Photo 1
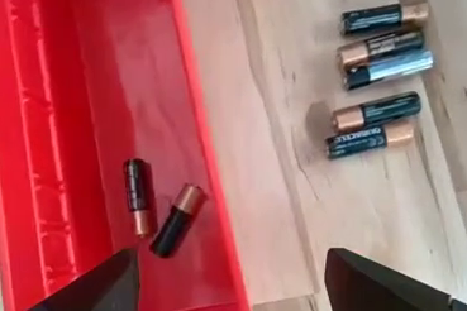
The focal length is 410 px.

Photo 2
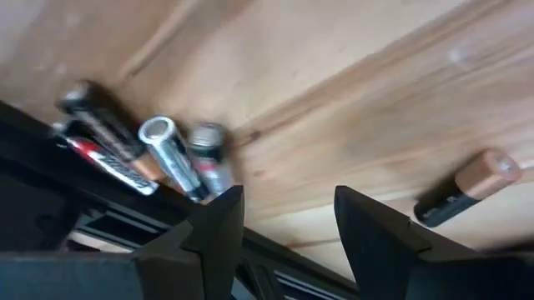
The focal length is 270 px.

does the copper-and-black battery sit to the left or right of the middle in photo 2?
right
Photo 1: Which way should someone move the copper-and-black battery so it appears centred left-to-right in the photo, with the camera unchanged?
left
